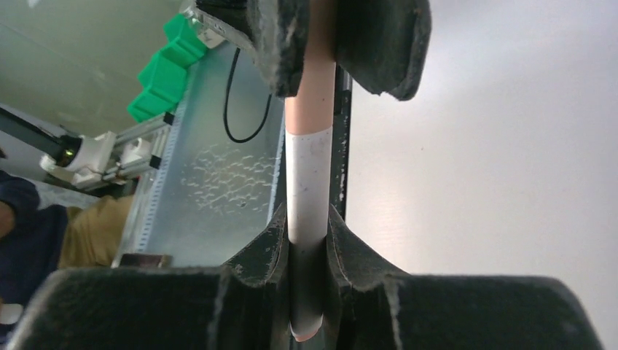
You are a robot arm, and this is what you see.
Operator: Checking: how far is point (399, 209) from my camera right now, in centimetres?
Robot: 37.1 cm
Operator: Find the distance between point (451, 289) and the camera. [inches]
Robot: 1.3 in
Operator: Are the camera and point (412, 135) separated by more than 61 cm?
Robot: No
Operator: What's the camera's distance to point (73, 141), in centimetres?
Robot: 88.0 cm
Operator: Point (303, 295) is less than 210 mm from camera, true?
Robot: Yes
